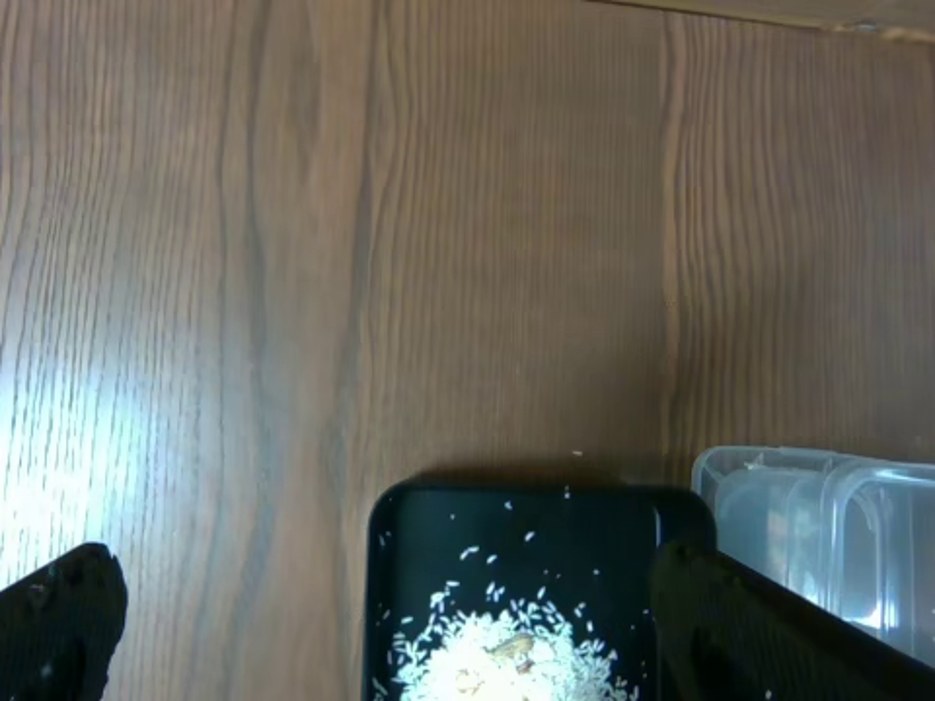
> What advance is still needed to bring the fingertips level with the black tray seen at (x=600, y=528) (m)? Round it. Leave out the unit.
0.22
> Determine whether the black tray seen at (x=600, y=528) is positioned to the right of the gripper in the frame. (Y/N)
Y
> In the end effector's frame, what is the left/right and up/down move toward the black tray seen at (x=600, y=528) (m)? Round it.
right by 0.13; down by 0.18
